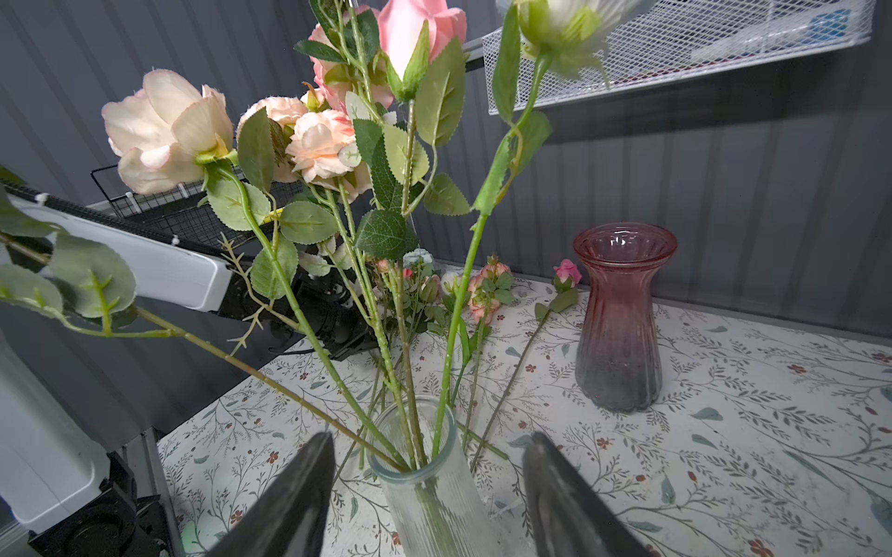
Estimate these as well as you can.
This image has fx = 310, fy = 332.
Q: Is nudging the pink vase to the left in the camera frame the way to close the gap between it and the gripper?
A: Yes.
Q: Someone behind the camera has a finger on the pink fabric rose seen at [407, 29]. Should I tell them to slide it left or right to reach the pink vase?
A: Right.
